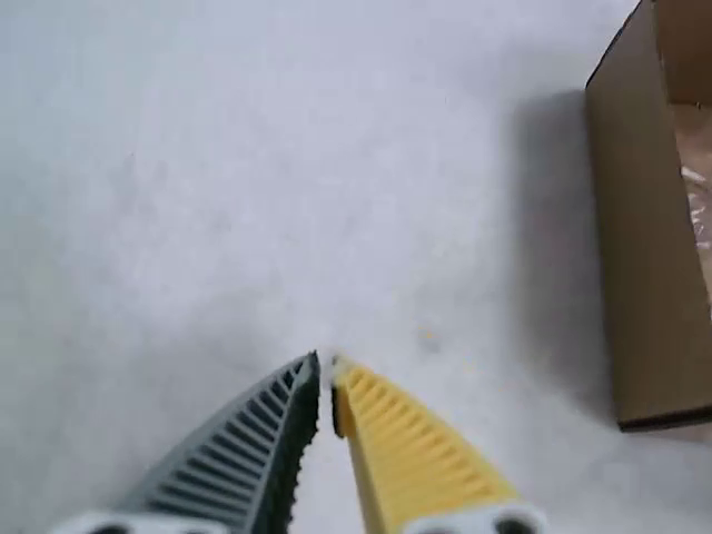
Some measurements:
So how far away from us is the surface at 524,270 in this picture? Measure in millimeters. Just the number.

175

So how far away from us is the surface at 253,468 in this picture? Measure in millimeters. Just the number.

87

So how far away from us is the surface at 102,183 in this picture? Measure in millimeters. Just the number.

181

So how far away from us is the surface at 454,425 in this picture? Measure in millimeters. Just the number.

154

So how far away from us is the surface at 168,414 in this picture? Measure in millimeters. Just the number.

151

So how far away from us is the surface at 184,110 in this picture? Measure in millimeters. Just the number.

195

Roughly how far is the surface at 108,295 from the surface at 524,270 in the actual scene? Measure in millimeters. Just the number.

140

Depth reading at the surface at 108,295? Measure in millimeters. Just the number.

165

